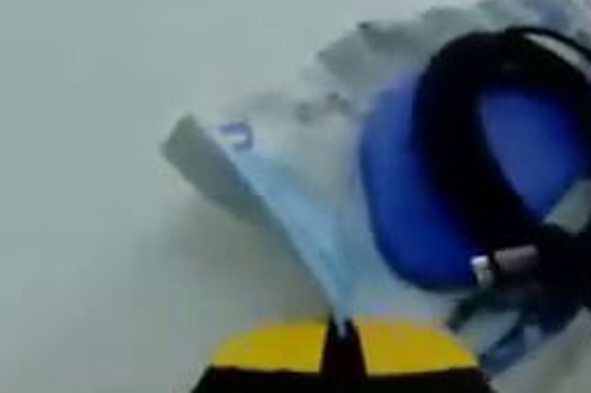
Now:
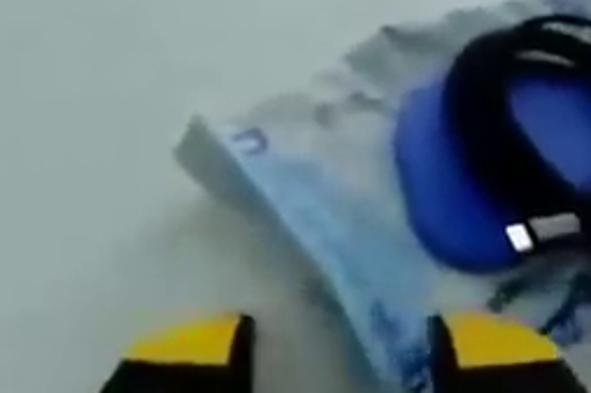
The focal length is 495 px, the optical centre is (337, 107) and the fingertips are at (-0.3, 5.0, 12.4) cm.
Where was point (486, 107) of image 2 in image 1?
[457, 122]
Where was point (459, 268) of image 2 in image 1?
[418, 284]
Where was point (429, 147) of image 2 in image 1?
[395, 157]
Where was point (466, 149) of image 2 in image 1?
[434, 165]
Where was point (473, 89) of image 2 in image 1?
[446, 102]
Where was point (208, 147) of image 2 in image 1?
[199, 145]
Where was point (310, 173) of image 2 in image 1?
[290, 176]
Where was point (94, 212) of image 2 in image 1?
[79, 212]
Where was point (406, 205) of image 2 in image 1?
[369, 215]
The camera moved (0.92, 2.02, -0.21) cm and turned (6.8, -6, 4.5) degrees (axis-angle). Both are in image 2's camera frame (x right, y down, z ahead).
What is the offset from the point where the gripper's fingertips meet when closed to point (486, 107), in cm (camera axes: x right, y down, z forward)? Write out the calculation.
In image 1: (457, 122)
Lens distortion: small
With the camera's turn undone = (457, 122) rotated by (-6.8, 6, -4.5) degrees = (518, 171)
Shift in y = 171 − 107 = 64 px
Pixels from centre = 171 − 107 = 64 px
Depth = (focal length × move down − pixels from centre × move ahead) / shift = (495 × 2.02 − 64 × (-0.21)) / 64 = (999.9 − (-13.44)) / 64 = 1013.34 / 64 = 15.8 cm
Right of the camera = (x − centre x) × depth / focal length = (486 − 337) × 15.8 / 495 = 4.8 cm
Down from the camera = (y − centre y) × depth / focal length = (107 − 107) × 15.8 / 495 = 0.0 cm
Offset = (right, down, depth) − fingertips = (4.8, 0.0, 15.8) − (-0.3, 5.0, 12.4) = (5.1, -5.0, 3.4) cm
Between the fingers? no
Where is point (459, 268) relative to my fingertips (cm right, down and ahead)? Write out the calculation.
In image 1: (418, 284)
Lens distortion: large, but it has little effect on this depth
With the camera's turn undone = (418, 284) rotated by (-6.8, 6, -4.5) degrees = (495, 349)
Shift in y = 349 − 268 = 81 px
Pixels from centre = 349 − 107 = 242 px
Depth = (focal length × move down − pixels from centre × move ahead) / shift = (495 × 2.02 − 242 × (-0.21)) / 81 = (999.9 − (-50.82)) / 81 = 1050.72 / 81 = 13.0 cm
Right of the camera ≈ 3.4 cm
Down from the camera ≈ 4.5 cm
Offset = (right, down, depth) − fingertips = (3.4, 4.5, 13.0) − (-0.3, 5.0, 12.4) = (3.7, -0.5, 0.6) cm
Between the fingers? maybe
